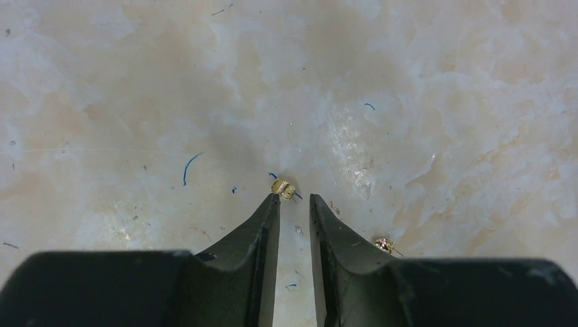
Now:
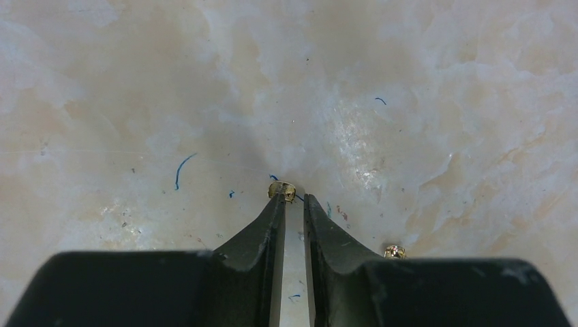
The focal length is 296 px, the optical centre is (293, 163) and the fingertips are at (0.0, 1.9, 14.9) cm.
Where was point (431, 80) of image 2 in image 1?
[415, 88]
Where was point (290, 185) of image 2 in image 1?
[288, 183]
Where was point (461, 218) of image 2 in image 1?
[444, 214]
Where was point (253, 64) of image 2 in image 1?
[255, 72]
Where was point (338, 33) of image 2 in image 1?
[331, 45]
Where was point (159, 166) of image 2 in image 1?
[169, 164]
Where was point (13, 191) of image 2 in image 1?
[35, 186]
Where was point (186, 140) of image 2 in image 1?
[194, 141]
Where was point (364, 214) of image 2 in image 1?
[355, 210]
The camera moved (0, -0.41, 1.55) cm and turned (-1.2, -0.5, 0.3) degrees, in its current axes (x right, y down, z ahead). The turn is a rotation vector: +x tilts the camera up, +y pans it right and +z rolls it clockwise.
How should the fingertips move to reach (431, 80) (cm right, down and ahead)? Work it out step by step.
Same point in image 1: (415, 88)
Lens distortion: small
Without the rotation = (415, 88) rotated by (1.2, 0.5, -0.3) degrees = (418, 80)
Shift in x = 418 - 431 = -13 px
Pixels from centre = 418 - 293 = 125 px
Depth = (focal length * move right - pixels from centre * move ahead) / shift = (296 * 0 - 125 * 1.55) / (-13) = (0 - 193.75) / (-13) = -193.75 / (-13) = 14.9 cm
Right of the camera = (x - centre x) * depth / focal length = (431 - 293) * 14.9 / 296 = 6.9 cm
Down from the camera = (y - centre y) * depth / focal length = (80 - 163) * 14.9 / 296 = -4.2 cm
Offset = (right, down, depth) - fingertips = (6.9, -4.2, 14.9) - (0.0, 1.9, 14.9) = (6.9, -6.1, 0.0) cm
If I closed now, would that point be between the fingertips? no
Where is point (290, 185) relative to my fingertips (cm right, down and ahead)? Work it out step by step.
Same point in image 1: (288, 183)
Lens distortion: small
Without the rotation = (288, 183) rotated by (1.2, 0.5, -0.3) degrees = (291, 177)
Shift in y = 177 - 185 = -8 px, too small to triangulate
Estimated depth: about 15.4 cm
Right of the camera = (x - centre x) * depth / focal length = (290 - 293) * 15.4 / 296 = -0.2 cm
Down from the camera = (y - centre y) * depth / focal length = (185 - 163) * 15.4 / 296 = 1.1 cm
Offset = (right, down, depth) - fingertips = (-0.2, 1.1, 15.4) - (0.0, 1.9, 14.9) = (-0.2, -0.8, 0.5) cm
If I closed now, would that point be between the fingertips? maybe
